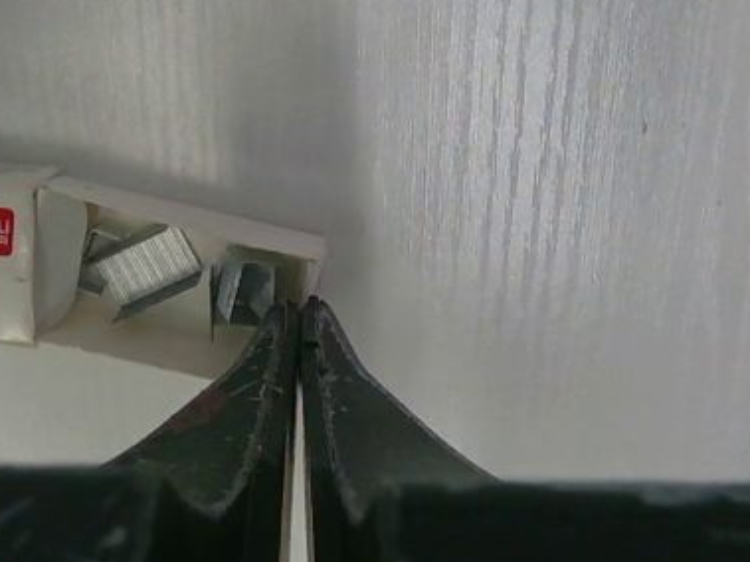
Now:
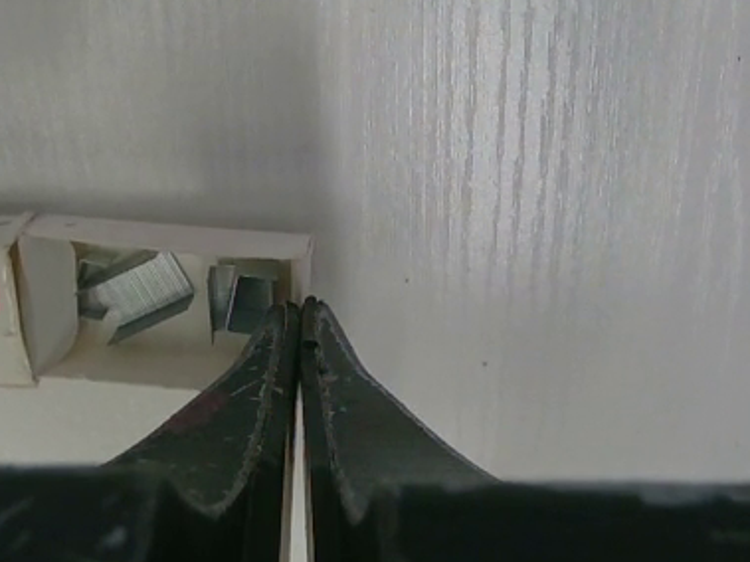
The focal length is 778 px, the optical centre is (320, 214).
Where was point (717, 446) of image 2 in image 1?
hidden
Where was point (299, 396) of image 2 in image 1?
on the gripper
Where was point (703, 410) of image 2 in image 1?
hidden
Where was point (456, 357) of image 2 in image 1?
hidden
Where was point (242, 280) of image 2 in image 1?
moved
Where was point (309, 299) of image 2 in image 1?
on the gripper
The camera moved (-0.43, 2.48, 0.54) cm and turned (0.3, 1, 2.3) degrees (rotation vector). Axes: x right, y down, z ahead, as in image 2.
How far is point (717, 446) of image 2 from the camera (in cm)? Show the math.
In image 1: hidden, so can't triangulate
Depth by eye ≈ 17.1 cm
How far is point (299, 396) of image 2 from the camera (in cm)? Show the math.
In image 1: it moves with the camera, so can't triangulate
Depth by eye ≈ 10.6 cm
